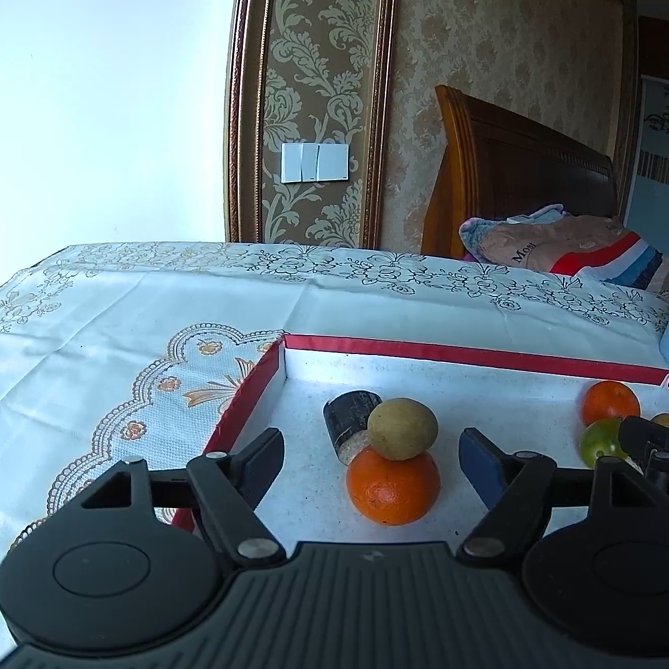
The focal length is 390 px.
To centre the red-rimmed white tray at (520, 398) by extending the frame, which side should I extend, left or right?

right

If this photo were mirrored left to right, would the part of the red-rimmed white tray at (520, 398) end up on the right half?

no

